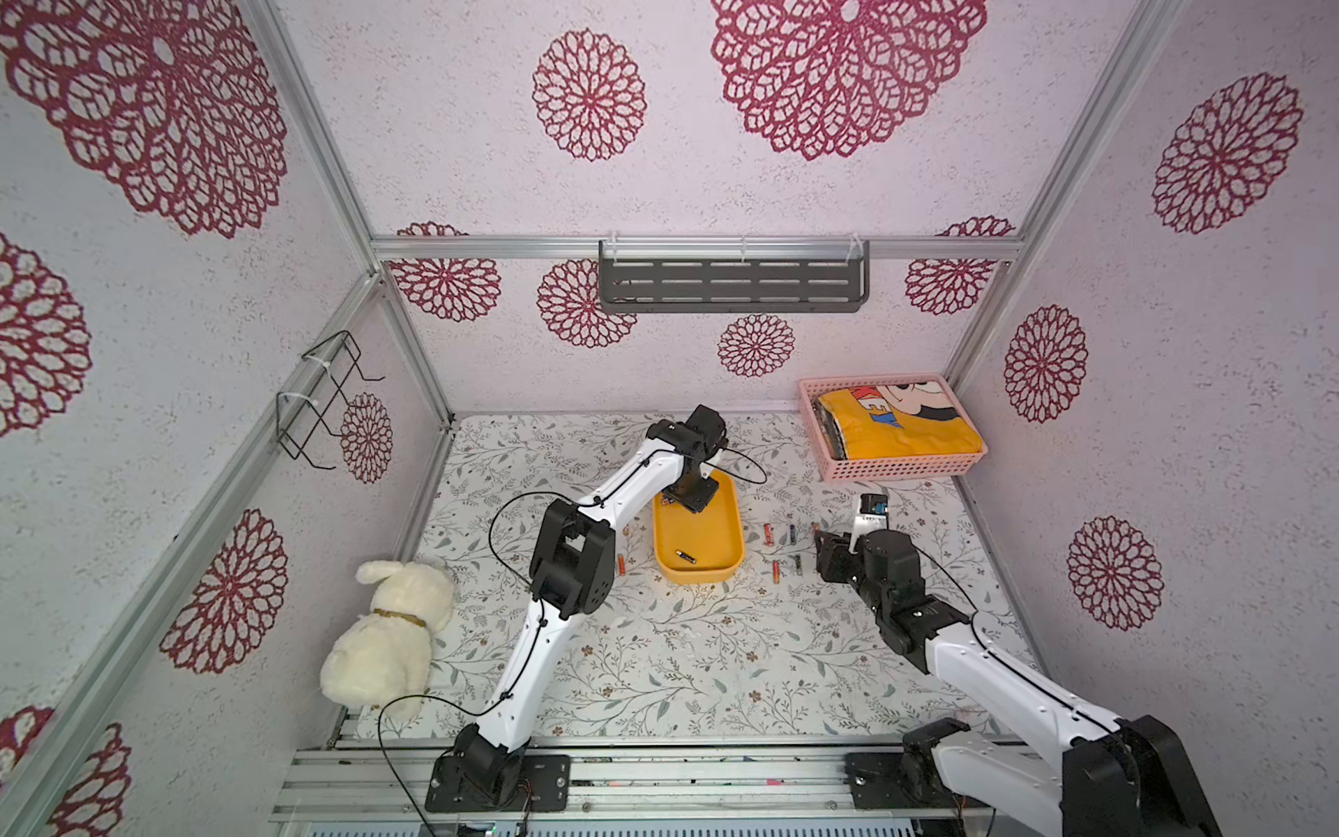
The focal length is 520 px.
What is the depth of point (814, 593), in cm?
95.4
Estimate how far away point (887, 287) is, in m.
1.046
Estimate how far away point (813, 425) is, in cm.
111.7
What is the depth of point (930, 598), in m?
0.676
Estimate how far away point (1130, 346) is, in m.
0.764
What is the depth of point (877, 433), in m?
1.077
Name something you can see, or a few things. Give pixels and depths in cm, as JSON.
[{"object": "yellow cartoon folded shirt", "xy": [895, 420], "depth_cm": 113.2}, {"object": "pink plastic basket", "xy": [863, 426], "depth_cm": 109.1}]
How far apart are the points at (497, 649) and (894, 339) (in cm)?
102.5
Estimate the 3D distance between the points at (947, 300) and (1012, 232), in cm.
15.8
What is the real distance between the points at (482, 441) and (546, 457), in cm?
15.9
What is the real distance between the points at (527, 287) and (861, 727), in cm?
98.2
